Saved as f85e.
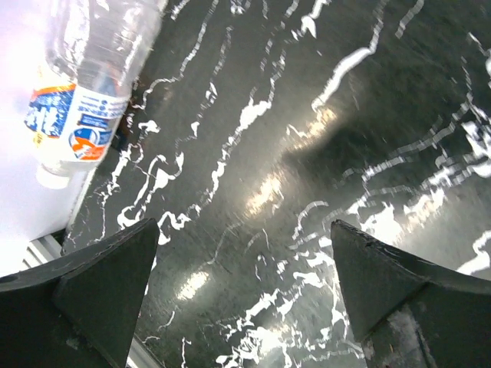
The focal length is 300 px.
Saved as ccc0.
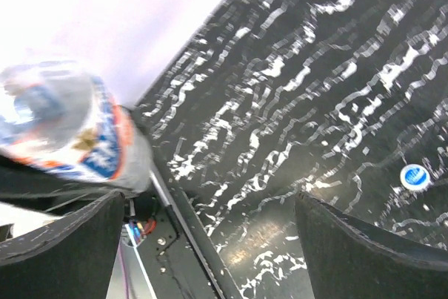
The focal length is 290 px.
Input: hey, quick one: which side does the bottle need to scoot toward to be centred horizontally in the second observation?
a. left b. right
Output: b
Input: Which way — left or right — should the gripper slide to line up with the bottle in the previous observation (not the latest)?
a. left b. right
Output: a
